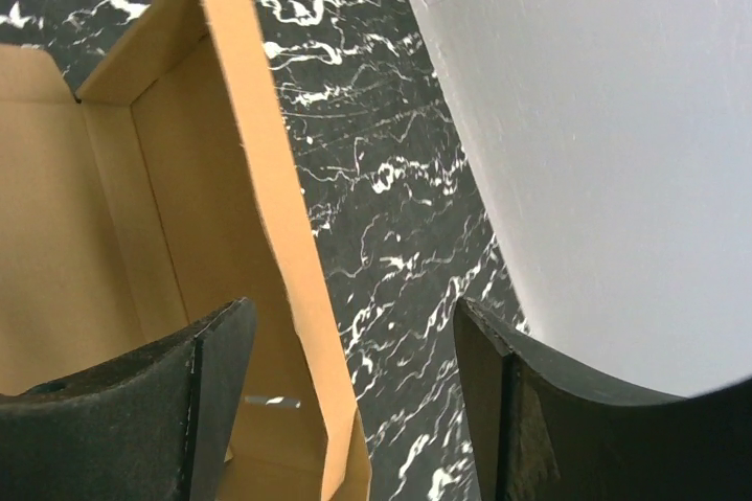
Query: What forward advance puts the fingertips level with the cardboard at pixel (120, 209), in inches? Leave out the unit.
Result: 4.6
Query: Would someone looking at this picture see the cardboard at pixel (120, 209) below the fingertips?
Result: no
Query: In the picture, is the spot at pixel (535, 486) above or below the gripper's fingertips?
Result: below
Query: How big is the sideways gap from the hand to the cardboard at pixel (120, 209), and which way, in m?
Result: left by 0.145
